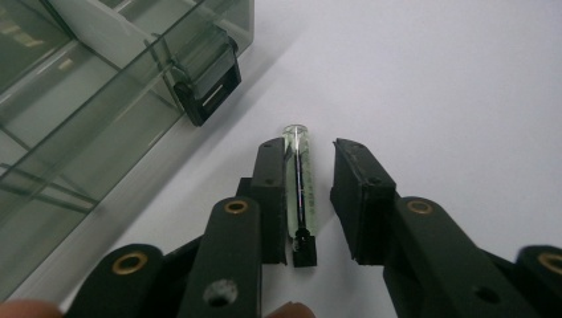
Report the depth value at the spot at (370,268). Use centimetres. About 10cm
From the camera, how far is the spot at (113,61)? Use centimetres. About 12cm
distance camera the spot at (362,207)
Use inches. About 3in
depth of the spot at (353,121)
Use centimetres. About 12cm
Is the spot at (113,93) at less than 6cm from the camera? No
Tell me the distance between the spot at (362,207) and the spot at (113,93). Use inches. About 3in
